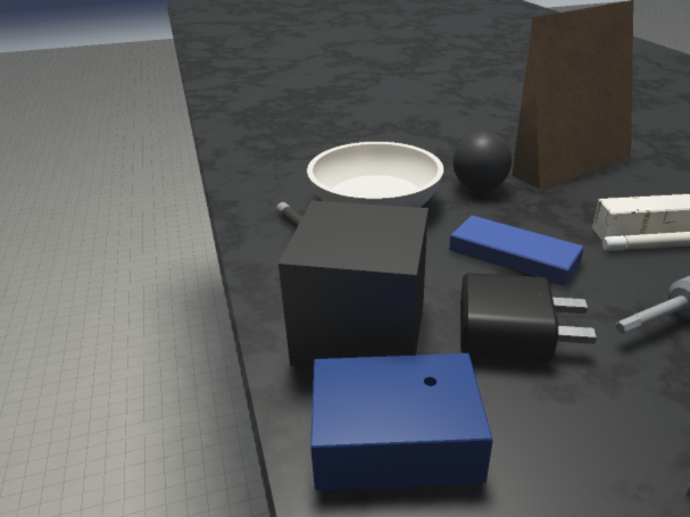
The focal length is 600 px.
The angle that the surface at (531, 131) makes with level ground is 90 deg.
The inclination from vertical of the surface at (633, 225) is 0 deg.
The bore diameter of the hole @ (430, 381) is 5 millimetres.
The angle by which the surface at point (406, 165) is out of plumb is 31 deg.
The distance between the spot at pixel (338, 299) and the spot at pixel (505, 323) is 75 millimetres.
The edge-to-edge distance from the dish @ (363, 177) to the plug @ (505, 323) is 79 millimetres.
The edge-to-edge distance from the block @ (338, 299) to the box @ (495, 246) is 54 millimetres.
